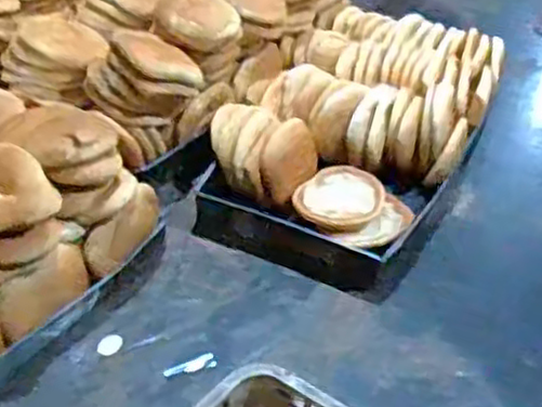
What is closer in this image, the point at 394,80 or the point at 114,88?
the point at 114,88

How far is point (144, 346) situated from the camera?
117.5 centimetres

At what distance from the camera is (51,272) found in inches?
42.63

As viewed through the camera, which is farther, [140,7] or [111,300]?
[140,7]

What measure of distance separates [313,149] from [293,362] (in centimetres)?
45.4

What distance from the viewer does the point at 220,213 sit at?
139.2 cm

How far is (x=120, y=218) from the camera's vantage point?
1.181m

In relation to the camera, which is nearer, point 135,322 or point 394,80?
point 135,322

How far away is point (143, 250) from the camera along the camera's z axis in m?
1.265

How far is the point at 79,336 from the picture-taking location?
1.162 meters

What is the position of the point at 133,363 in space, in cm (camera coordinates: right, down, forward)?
(-21.1, 24.6, 115.0)

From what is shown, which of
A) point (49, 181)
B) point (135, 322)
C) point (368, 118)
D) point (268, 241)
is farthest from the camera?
point (368, 118)

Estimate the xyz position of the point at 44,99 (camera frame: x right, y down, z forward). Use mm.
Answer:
(-427, -195, 1448)

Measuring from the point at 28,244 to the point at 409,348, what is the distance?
61.4 centimetres

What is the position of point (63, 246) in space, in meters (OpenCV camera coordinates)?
(-0.301, 0.063, 1.097)

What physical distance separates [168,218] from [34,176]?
1.092ft

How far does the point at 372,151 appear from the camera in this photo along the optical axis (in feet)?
4.884

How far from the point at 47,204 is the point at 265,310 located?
0.401 metres

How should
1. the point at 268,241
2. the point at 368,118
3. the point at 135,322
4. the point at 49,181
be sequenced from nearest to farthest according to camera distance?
the point at 49,181
the point at 135,322
the point at 268,241
the point at 368,118

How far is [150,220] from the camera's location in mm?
1242

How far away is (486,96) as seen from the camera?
1630mm

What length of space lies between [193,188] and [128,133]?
0.153 meters

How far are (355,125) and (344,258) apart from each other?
0.296 metres
